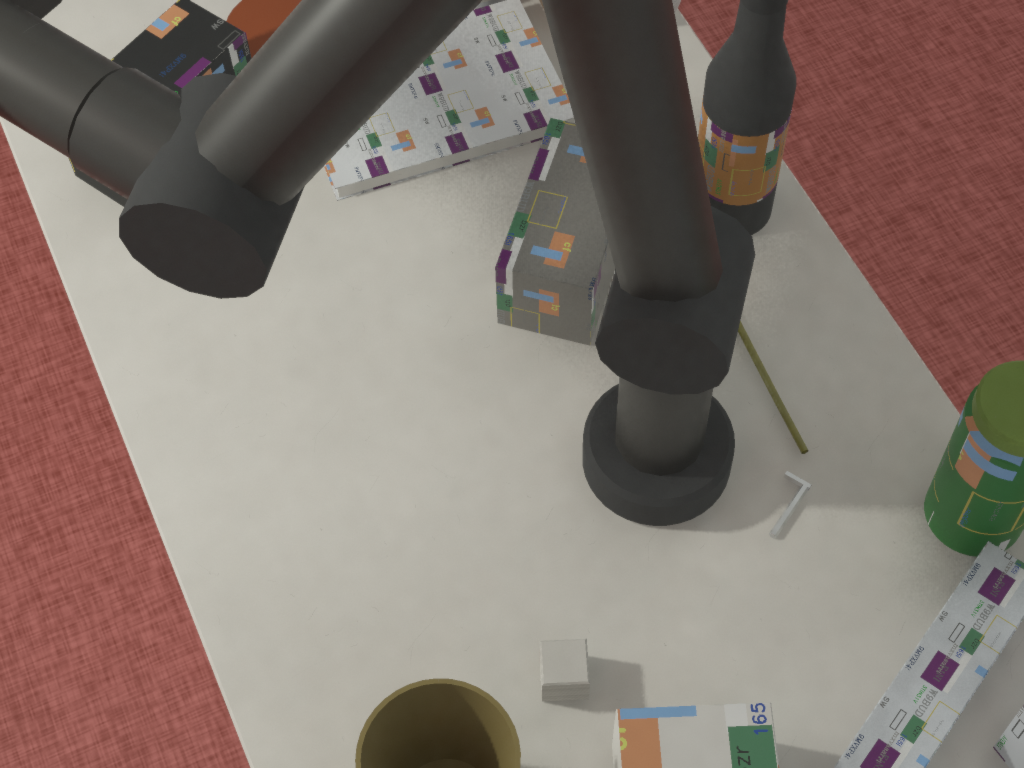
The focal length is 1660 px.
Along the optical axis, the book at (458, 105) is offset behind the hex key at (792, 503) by 164 mm.
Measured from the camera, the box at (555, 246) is 1111 mm away.
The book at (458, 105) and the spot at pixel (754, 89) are 266 mm apart.
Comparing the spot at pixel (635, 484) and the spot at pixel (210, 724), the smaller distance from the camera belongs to the spot at pixel (635, 484).
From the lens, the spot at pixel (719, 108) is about 1089 mm away.
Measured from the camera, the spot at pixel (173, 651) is 1717 mm away.
